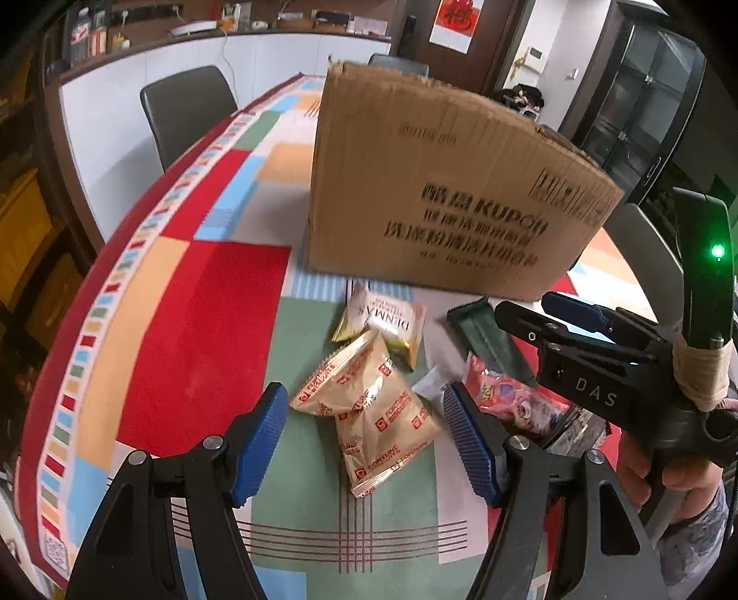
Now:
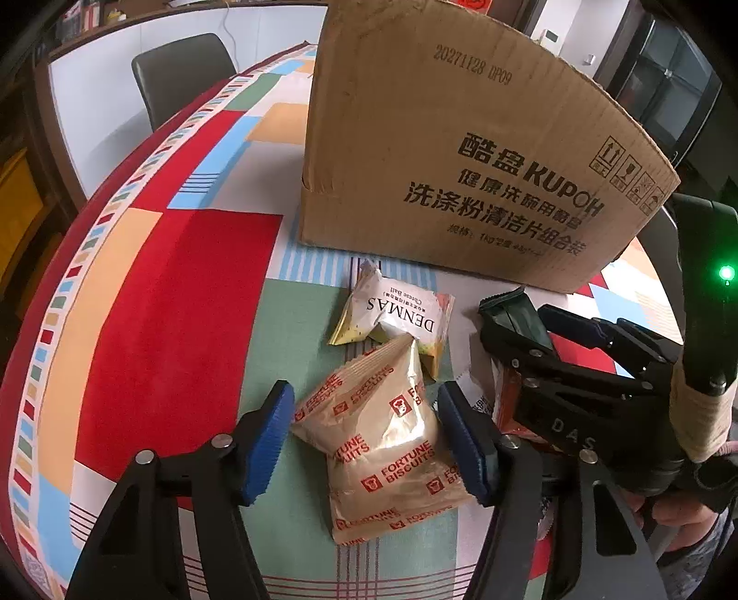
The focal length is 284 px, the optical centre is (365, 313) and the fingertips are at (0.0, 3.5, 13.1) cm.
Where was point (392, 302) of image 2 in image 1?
[377, 308]
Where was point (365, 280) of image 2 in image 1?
[357, 294]
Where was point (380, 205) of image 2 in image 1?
[366, 239]
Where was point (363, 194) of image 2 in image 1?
[353, 232]
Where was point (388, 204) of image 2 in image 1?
[372, 239]
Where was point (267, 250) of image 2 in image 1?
[280, 274]
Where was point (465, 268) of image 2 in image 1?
[436, 284]
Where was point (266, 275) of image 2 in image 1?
[281, 294]
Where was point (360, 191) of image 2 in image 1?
[351, 230]
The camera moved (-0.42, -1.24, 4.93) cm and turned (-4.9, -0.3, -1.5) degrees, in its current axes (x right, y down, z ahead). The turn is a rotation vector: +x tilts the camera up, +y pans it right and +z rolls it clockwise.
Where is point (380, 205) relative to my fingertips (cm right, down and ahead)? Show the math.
In image 1: (366, 239)
Lens distortion: small
With the camera's turn undone = (366, 239) rotated by (4.9, 0.3, 1.5) degrees = (370, 212)
Parallax in x = 370 - 380 = -10 px
Pixels from centre = 370 - 365 = 5 px
Depth = (focal length · move right - pixels from centre · move ahead) / parallax = (284 · (-0.42) - 5 · 4.93) / (-10) = (-119.28 - 24.65) / (-10) = -143.93 / (-10) = 14.4 cm
Right of the camera ≈ 0.8 cm
Down from the camera ≈ -5.8 cm
Offset = (right, down, depth) - fingertips = (0.8, -5.8, 14.4) - (0.0, 3.5, 13.1) = (0.8, -9.3, 1.3) cm
Between the fingers? no
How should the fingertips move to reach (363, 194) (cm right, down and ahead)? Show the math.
In image 1: (353, 232)
Lens distortion: too large to triangulate
Depth ≈ 13.3 cm
Right of the camera ≈ -0.1 cm
Down from the camera ≈ -6.0 cm
Offset = (right, down, depth) - fingertips = (-0.1, -6.0, 13.3) - (0.0, 3.5, 13.1) = (-0.1, -9.5, 0.2) cm
Between the fingers? no
